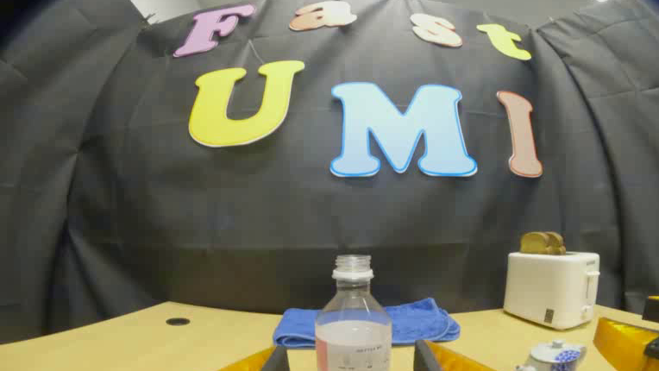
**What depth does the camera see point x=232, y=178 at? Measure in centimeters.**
Around 68.0cm.

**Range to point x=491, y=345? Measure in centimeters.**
Around 32.6cm.

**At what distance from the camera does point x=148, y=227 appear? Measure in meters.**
Around 0.660m.

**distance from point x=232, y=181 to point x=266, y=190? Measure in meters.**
Around 0.099m.

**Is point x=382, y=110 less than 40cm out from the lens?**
No.

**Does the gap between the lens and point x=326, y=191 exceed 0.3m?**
Yes.

